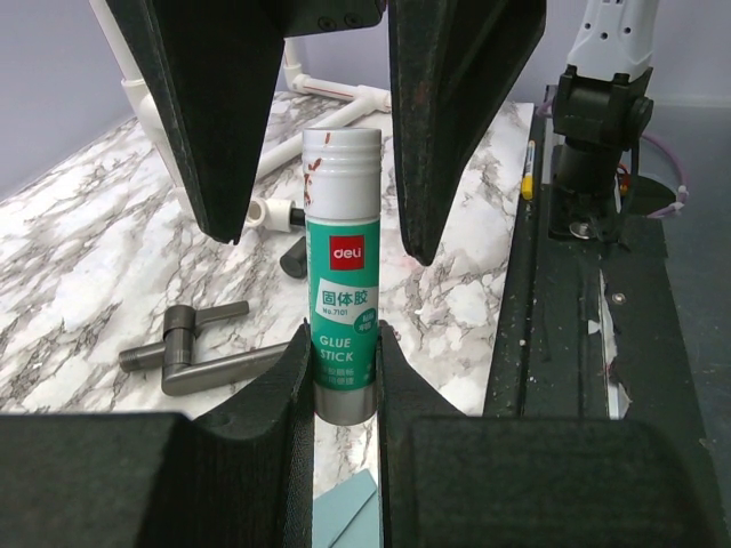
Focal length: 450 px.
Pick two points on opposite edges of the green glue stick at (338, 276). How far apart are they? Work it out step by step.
Actual size ≈ 1.9 cm
Edge pixels: (308, 276), (378, 276)
Size in pixels = 378 − 308 = 70 px
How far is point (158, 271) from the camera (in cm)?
49.9
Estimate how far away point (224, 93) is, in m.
0.131
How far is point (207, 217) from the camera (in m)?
0.129
